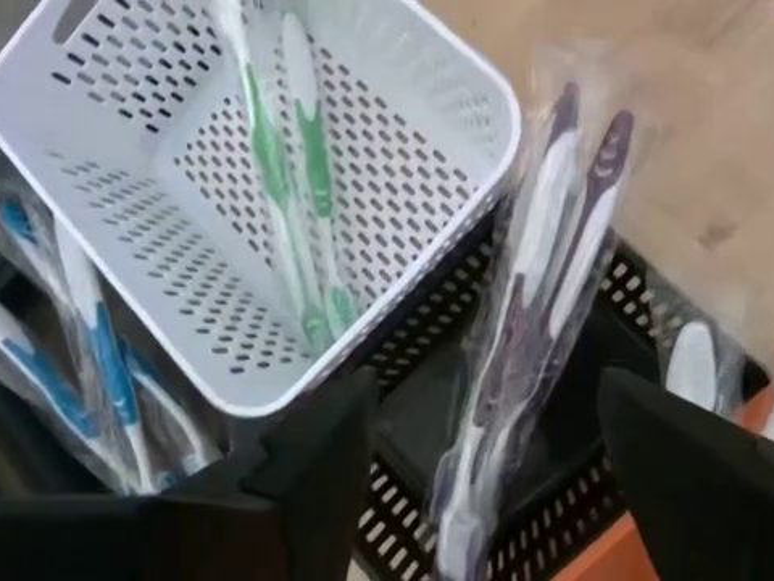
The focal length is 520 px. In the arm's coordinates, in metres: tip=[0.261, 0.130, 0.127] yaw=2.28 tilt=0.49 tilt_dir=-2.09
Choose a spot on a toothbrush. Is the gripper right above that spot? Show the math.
Toothbrush: at (315, 179)
Spot straight below the gripper: (505, 372)
Gap right in the picture ≈ -0.095 m
Gap up in the picture ≈ 0.093 m
Picture right, in the arm's axes = (cos(yaw), sin(yaw)) = (cos(2.28), sin(2.28)) = (-0.651, 0.759)
Picture up, in the arm's axes = (-sin(yaw), cos(yaw)) = (-0.759, -0.651)
Move = gap right × picture right + gap up × picture up = -0.095 × (-0.651, 0.759) + 0.093 × (-0.759, -0.651) = (-0.009, -0.133) m
Goal = tip + move = (0.261, 0.130) + (-0.009, -0.133) = (0.252, -0.003) m
Length of the move = √((-0.009)² + (-0.133)²) = 0.133 m
Lined up (within 0.02 m)? 0.133 ≥ 0.02, so no
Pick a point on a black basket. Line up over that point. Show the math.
Black basket: at (545, 533)
Spot straight below the gripper: (505, 372)
Gap right in the picture ≈ 0.014 m
Gap up in the picture ≈ -0.067 m
Picture right, in the arm's axes = (cos(yaw), sin(yaw)) = (cos(2.28), sin(2.28)) = (-0.651, 0.759)
Picture up, in the arm's axes = (-sin(yaw), cos(yaw)) = (-0.759, -0.651)
Move = gap right × picture right + gap up × picture up = 0.014 × (-0.651, 0.759) + (-0.067) × (-0.759, -0.651) = (0.042, 0.054) m
Goal = tip + move = (0.261, 0.130) + (0.042, 0.054) = (0.303, 0.184) m
Length of the move = √(0.042² + 0.054²) = 0.068 m
Lined up already (within 0.02 m)? 0.068 ≥ 0.02, so no
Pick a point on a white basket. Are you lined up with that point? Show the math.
White basket: at (115, 118)
Spot straight below the gripper: (505, 372)
Gap right in the picture ≈ -0.195 m
Gap up in the picture ≈ 0.126 m
Picture right, in the arm's axes = (cos(yaw), sin(yaw)) = (cos(2.28), sin(2.28)) = (-0.651, 0.759)
Picture up, in the arm's axes = (-sin(yaw), cos(yaw)) = (-0.759, -0.651)
Move = gap right × picture right + gap up × picture up = -0.195 × (-0.651, 0.759) + 0.126 × (-0.759, -0.651) = (0.031, -0.230) m
Goal = tip + move = (0.261, 0.130) + (0.031, -0.230) = (0.292, -0.100) m
Length of the move = √(0.031² + (-0.230)²) = 0.232 m
Lined up (within 0.02 m)? 0.232 ≥ 0.02, so no
